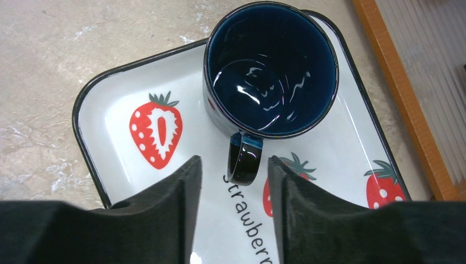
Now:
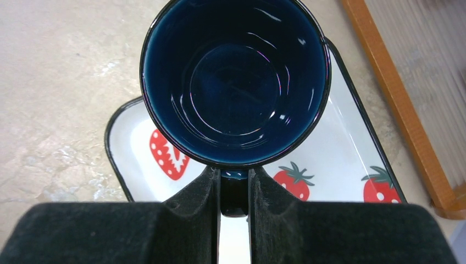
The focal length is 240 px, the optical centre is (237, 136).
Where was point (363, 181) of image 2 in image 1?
[366, 177]
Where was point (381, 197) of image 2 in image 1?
[384, 194]
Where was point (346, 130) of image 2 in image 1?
[349, 121]
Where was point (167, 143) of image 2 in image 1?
[151, 124]
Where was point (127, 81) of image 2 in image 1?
[105, 49]
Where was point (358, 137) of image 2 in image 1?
[361, 129]
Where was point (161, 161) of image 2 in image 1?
[142, 146]
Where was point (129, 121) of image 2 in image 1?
[106, 95]
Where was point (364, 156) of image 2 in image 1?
[367, 149]
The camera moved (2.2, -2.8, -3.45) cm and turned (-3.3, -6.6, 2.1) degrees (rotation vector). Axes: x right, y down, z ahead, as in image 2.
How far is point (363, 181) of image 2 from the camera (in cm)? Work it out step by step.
Match in image 1: (366, 177)
Lens distortion: small
With the camera's turn undone = (366, 177) rotated by (3.3, 6.6, -2.1) degrees = (404, 160)
Disparity in x = 404 − 363 = 41 px
Pixels from centre = 404 − 237 = 167 px
Depth = (focal length × move right − pixels from centre × move ahead) ÷ disparity = (240 × 2.2 − 167 × (-3.45)) ÷ 41 = (528 − (-576.15)) ÷ 41 = 1104.15 ÷ 41 = 26.9 cm
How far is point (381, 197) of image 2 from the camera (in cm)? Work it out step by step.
Match in image 1: (384, 194)
Lens distortion: small
With the camera's turn undone = (384, 194) rotated by (3.3, 6.6, -2.1) degrees = (425, 177)
Disparity in x = 425 − 381 = 44 px
Pixels from centre = 425 − 237 = 188 px
Depth = (focal length × move right − pixels from centre × move ahead) ÷ disparity = (240 × 2.2 − 188 × (-3.45)) ÷ 44 = (528 − (-648.6)) ÷ 44 = 1176.6 ÷ 44 = 26.7 cm
